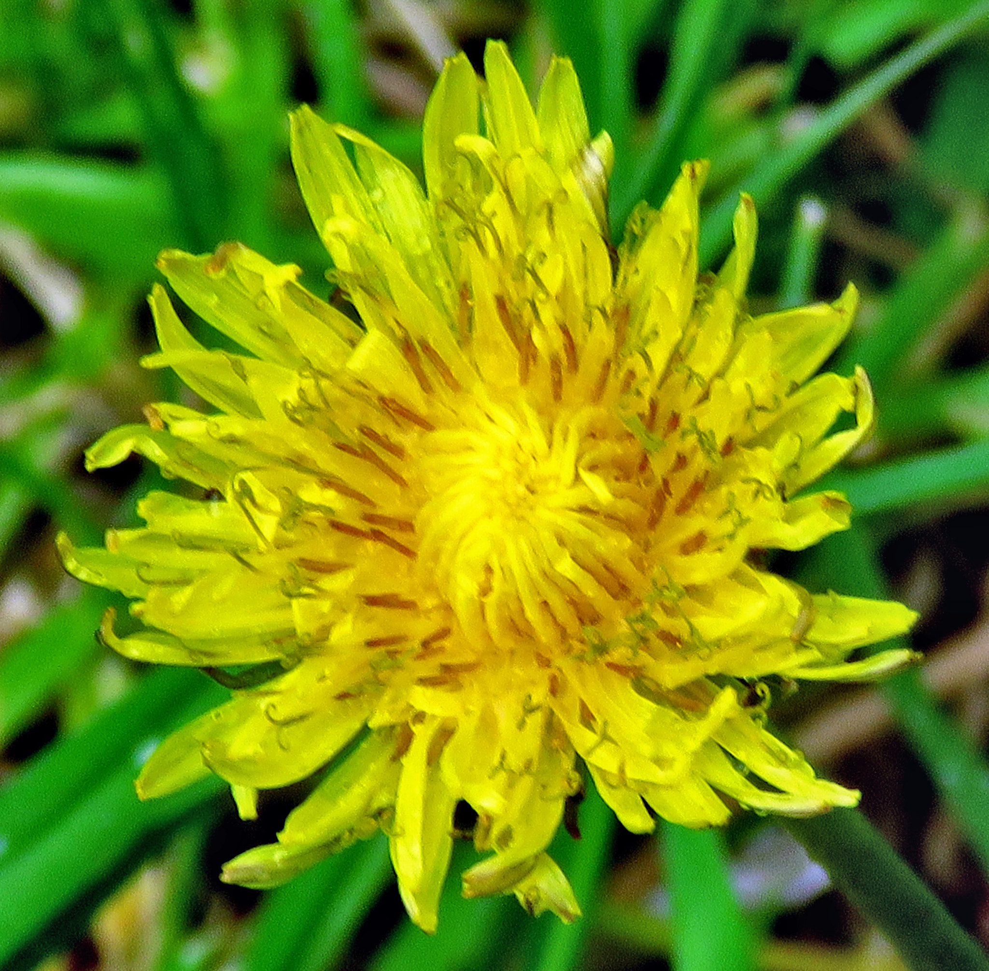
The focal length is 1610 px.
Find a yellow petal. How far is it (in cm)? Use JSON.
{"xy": [448, 123], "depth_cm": 7.1}
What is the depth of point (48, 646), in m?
0.096
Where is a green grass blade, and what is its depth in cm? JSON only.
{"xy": [803, 253], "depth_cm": 8.3}
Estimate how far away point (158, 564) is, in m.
0.070
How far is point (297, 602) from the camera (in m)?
0.067
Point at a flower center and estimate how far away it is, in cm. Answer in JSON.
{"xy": [526, 523], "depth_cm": 6.9}
